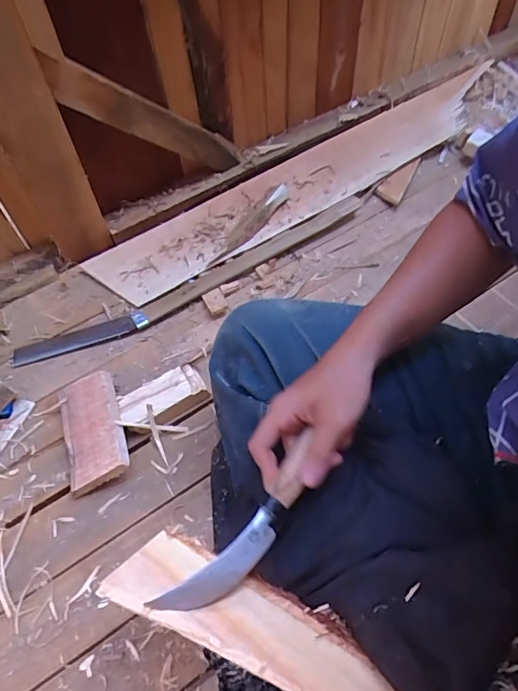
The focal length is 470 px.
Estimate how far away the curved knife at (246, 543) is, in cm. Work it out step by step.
Opposite edges: (311, 428), (146, 607)
Real size across the line of sight ≈ 19.5 cm
Size in pixels = √((311 - 146)² + (607 - 428)²) = 243 px
Distance from the camera = focal length · real size / size in pixels = 470 · 19.5 / 243 = 37.7 cm
